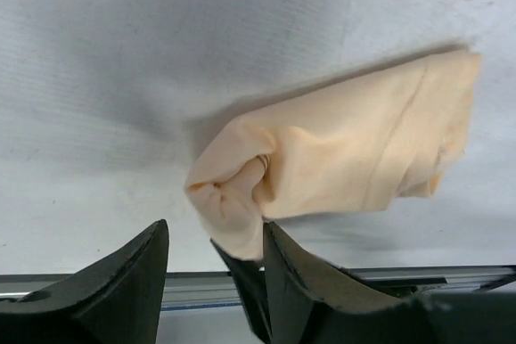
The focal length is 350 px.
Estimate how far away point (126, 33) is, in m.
0.121
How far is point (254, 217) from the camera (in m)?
0.178
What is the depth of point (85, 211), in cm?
20.5
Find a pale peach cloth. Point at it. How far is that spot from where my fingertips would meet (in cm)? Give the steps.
Where the fingertips would meet: pixel (217, 227), depth ≈ 14.9 cm
Pale peach cloth: pixel (362, 142), depth ≈ 17.4 cm
Forward = object depth - fingertip depth = 17.4 - 14.9 = 2.5 cm
Right of the fingertips ≈ 7.2 cm
Down from the fingertips ≈ -3.9 cm
Straight-line distance = √(forward² + right² + down²) = √(2.5² + 7.2² + (-3.9)²) = 8.6 cm
